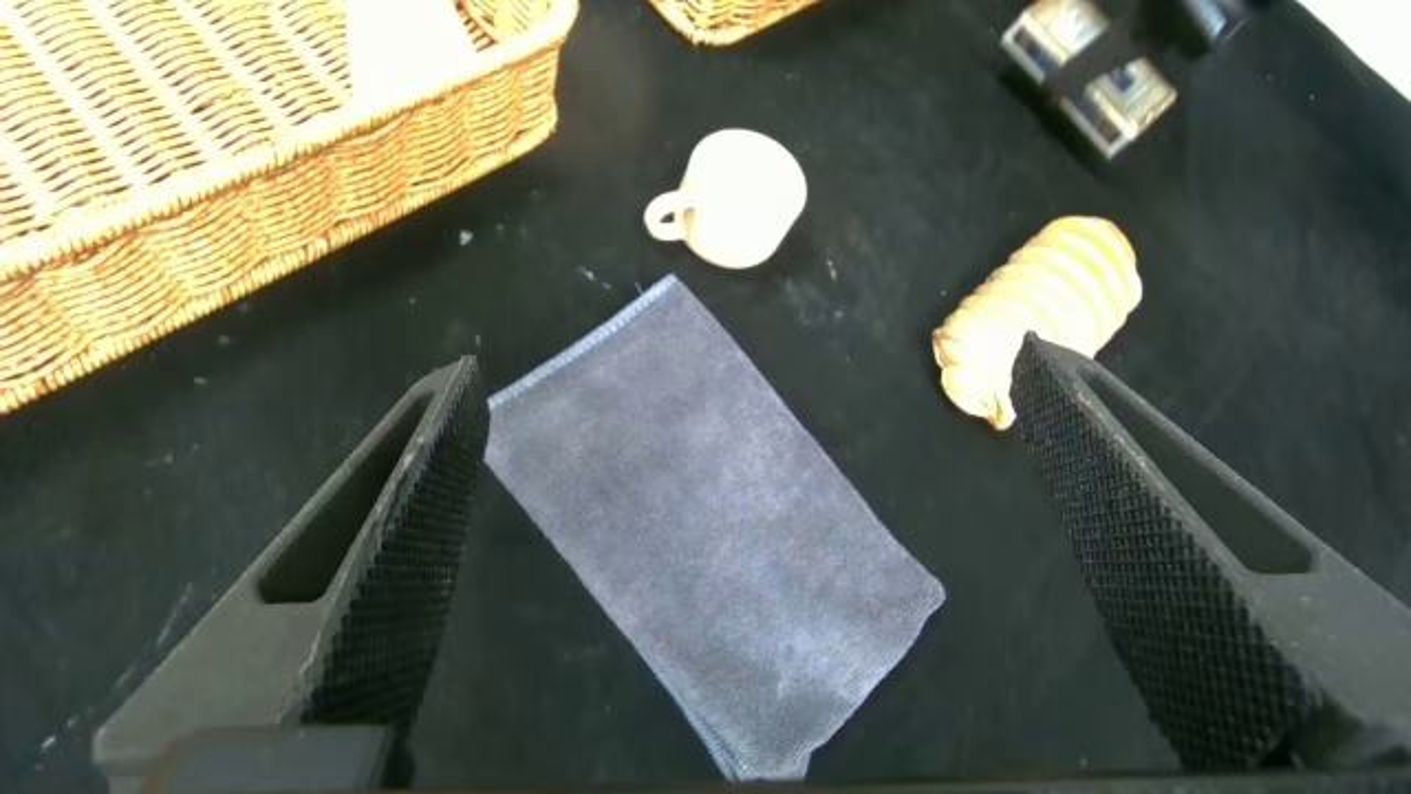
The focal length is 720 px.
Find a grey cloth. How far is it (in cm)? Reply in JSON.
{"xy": [746, 572], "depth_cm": 27.2}
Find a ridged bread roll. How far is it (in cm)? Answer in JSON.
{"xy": [1065, 290], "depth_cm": 34.9}
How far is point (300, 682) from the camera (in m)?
0.063
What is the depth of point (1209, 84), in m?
0.509
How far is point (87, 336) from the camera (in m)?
0.238
